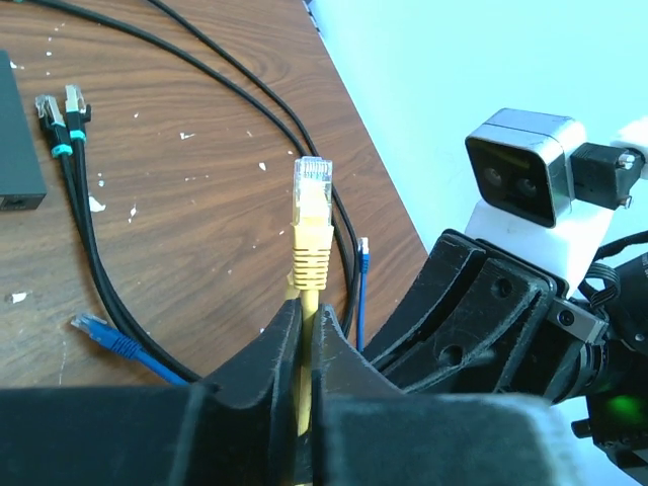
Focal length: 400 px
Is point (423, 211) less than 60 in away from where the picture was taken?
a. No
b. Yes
b
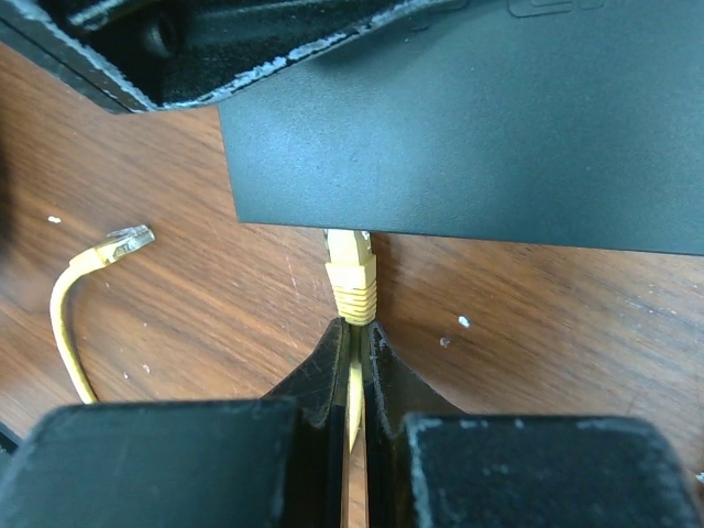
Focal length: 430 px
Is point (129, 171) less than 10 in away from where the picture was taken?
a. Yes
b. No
a
